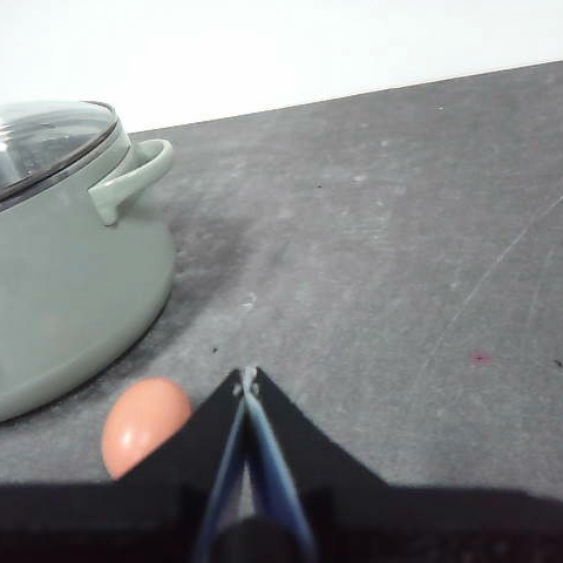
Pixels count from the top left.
**Compute the distance along the gripper's forward axis from the finger tips to the pot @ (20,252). Use cm.**
15.1 cm

**To aim straight at the egg, how far up or down in the gripper's own frame should the gripper travel (cm)?**
8.4 cm down

**How far forward until the jaws are level with the egg (cm)?**
10.8 cm

**In which direction and by how much should the end effector translate sideways to align with the pot (cm)?**
11.9 cm to the left

**Work out how far left or right the egg is from the claw. Use cm.**
4.7 cm to the left

